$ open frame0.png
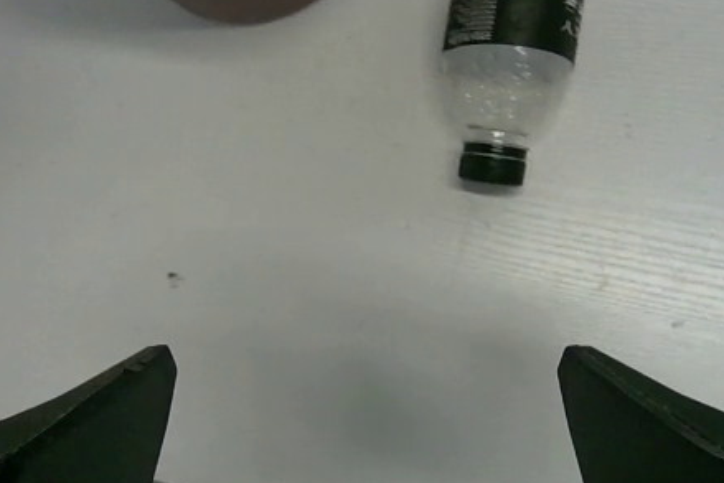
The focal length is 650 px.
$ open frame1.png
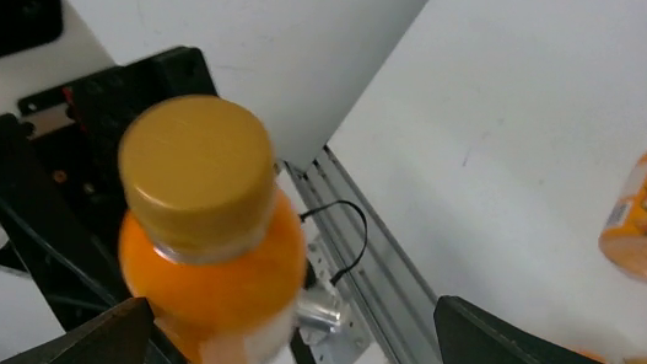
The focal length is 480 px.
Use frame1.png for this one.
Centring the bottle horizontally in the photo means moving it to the right.
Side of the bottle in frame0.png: right.
